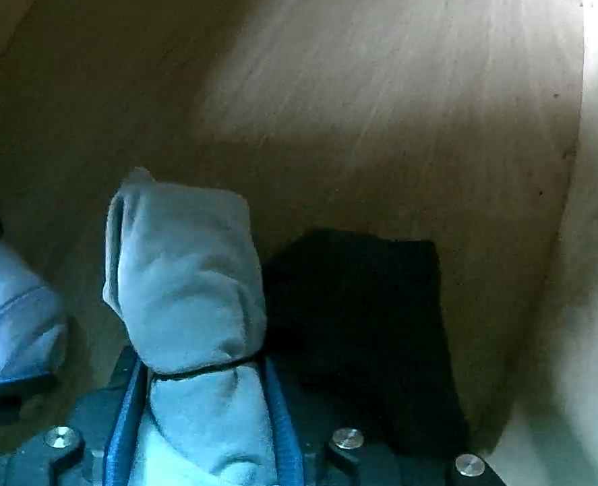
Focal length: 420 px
Identify whichever of point column 385, row 481 and point column 23, row 304 lies farther from the camera.

Point column 23, row 304

Could you figure out which of point column 31, row 204 and point column 307, row 449 is farther away?

Point column 31, row 204

How far into the scene is point column 174, row 347, counting from the camera?

About 10.3 centimetres

Is point column 207, row 400 more than 4.3 centimetres from where the picture was taken?

Yes

